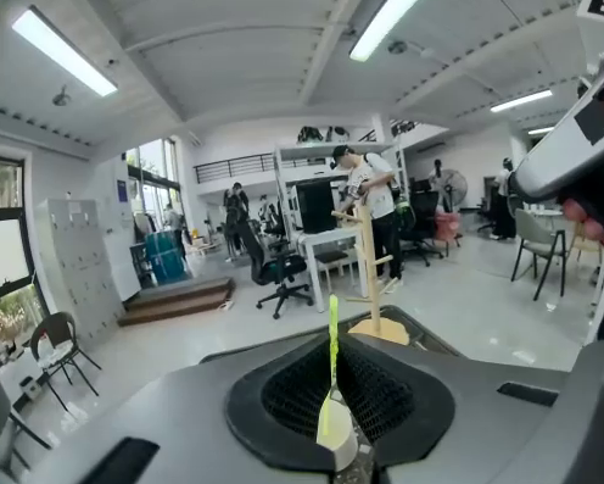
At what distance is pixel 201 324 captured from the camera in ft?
6.001

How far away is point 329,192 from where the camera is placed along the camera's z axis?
1.684 meters

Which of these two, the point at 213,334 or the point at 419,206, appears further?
the point at 419,206

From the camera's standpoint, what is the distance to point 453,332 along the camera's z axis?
95.6 centimetres

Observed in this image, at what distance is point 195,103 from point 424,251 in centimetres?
396.9

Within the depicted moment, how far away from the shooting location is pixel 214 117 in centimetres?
231.7

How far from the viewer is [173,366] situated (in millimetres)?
1216

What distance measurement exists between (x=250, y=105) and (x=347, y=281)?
9.420 feet

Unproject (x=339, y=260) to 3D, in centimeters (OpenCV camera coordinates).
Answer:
(40.5, 20.2, 197.1)

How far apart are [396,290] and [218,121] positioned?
10.807ft

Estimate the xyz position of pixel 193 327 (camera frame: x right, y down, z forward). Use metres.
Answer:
(-1.212, 0.917, 1.795)

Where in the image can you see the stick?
[331,335]

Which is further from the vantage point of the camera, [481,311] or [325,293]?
[325,293]

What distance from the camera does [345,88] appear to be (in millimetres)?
2286

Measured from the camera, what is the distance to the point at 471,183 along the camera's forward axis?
143.68 inches

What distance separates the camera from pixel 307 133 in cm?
239.4

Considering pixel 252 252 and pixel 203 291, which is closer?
pixel 252 252

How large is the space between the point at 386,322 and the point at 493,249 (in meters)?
3.106

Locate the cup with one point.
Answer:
[336, 429]
